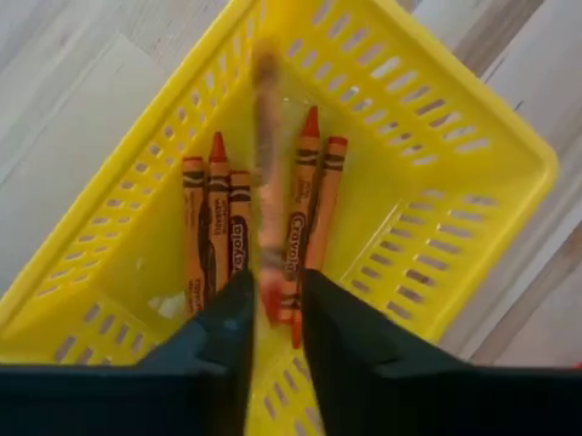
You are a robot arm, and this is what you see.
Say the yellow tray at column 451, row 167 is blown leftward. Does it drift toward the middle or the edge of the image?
The middle
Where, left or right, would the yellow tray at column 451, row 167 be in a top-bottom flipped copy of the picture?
Right
